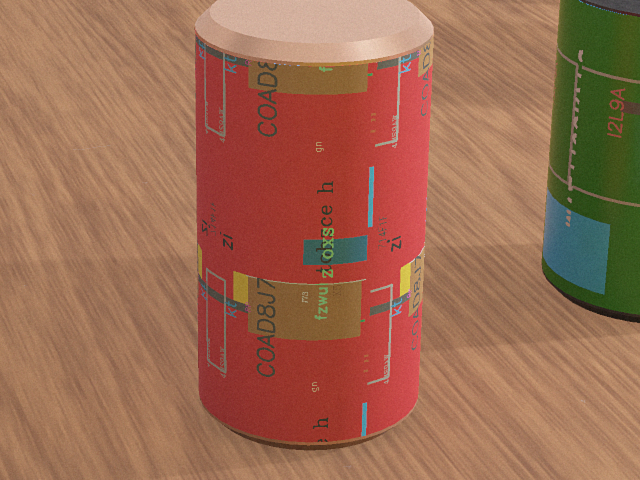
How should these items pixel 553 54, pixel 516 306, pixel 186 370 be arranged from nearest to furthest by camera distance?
1. pixel 186 370
2. pixel 516 306
3. pixel 553 54

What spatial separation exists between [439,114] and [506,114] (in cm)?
2.9

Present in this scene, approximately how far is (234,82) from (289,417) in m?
0.10

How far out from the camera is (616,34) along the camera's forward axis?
0.58 metres

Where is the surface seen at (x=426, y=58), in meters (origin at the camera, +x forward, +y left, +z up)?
(0.505, -0.029, 0.049)

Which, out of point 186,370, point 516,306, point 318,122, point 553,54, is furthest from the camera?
point 553,54

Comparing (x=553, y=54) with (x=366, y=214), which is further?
(x=553, y=54)

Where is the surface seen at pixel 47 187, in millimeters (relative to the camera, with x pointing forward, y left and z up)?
(716, 105, 20)

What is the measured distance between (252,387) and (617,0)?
0.554 feet

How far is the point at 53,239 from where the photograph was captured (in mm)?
671

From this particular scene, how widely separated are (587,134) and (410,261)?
104mm

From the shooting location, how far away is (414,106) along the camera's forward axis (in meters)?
0.50

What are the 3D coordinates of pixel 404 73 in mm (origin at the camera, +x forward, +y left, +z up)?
(496, -23, 44)

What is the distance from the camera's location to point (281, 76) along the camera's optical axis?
0.49 metres

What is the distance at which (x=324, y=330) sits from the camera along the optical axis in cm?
51.5

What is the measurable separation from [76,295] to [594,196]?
0.18 m

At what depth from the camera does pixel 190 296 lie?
24.74 inches

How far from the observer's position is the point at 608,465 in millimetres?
530

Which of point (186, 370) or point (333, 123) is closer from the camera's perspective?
point (333, 123)

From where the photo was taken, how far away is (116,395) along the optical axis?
0.56 m

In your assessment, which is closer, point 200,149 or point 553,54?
point 200,149

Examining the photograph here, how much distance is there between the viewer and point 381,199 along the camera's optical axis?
1.659 feet
